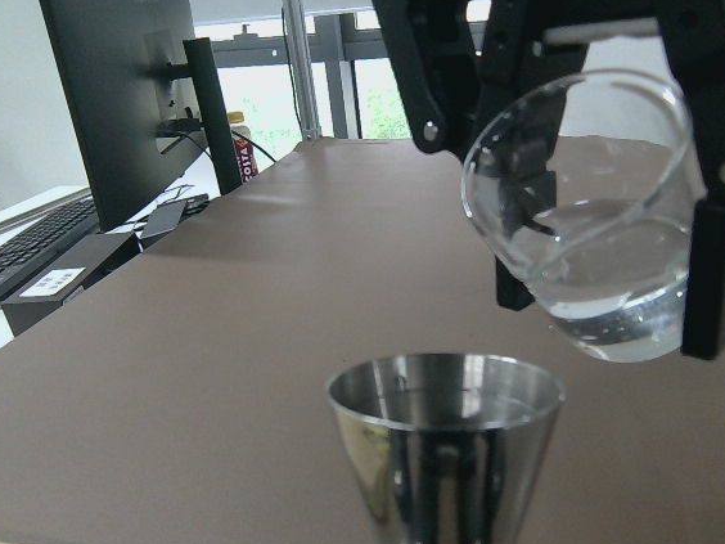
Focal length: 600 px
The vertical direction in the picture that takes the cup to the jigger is down.
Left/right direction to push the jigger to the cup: right.
